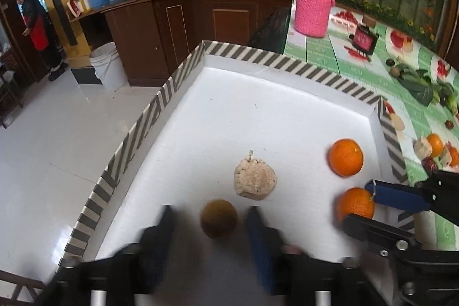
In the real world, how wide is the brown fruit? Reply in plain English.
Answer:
About 2.2 cm, judging by the image.
